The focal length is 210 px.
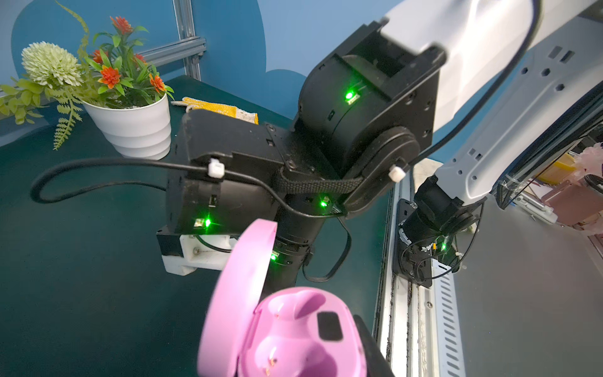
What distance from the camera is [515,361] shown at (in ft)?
1.10

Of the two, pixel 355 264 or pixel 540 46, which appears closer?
pixel 540 46

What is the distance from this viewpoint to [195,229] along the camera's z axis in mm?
118

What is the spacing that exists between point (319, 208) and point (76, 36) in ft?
2.08

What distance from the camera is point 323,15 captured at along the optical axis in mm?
514

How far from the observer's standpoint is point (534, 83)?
0.22m

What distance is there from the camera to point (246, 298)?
0.07m

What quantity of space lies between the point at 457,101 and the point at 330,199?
0.09m

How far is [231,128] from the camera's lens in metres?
0.11

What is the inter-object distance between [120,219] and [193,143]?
353mm

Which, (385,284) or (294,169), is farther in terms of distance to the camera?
(385,284)

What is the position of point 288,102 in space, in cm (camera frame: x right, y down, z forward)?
(-2.7, -31.9, 67.7)

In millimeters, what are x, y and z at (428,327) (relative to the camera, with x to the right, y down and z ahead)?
(213, 177, 342)

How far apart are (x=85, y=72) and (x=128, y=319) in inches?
13.62

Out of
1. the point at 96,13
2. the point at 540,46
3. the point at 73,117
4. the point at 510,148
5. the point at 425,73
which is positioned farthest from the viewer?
the point at 96,13

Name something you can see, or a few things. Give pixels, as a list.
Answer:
- pink charging case [294,336]

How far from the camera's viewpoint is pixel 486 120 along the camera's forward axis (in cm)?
26.4

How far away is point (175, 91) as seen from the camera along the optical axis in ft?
2.04
